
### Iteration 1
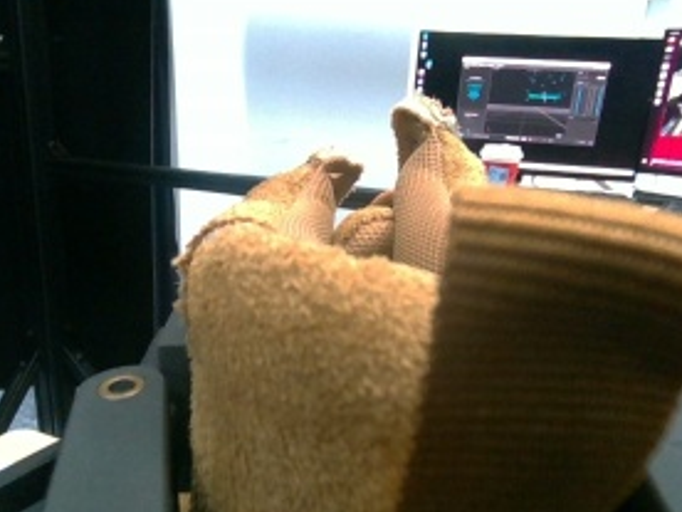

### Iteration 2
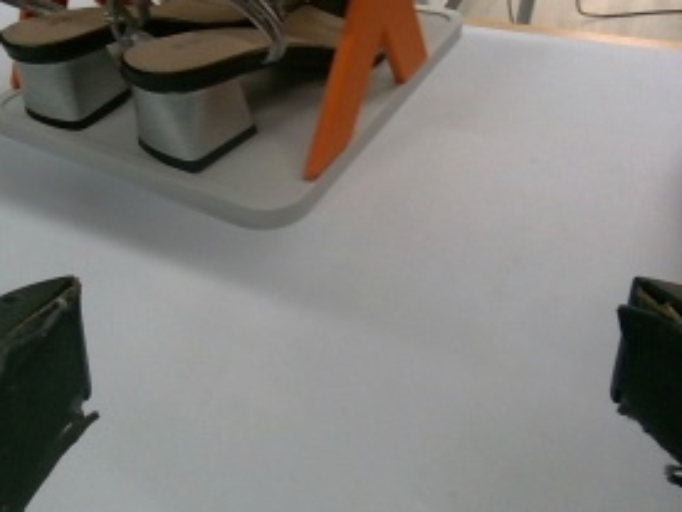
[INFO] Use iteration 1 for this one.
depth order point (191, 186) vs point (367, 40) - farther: point (367, 40)
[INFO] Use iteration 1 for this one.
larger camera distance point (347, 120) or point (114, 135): point (347, 120)
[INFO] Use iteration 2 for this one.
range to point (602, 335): 0.21 metres
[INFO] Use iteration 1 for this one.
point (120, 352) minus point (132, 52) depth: 0.26 metres
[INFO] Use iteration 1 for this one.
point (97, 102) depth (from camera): 1.25 metres
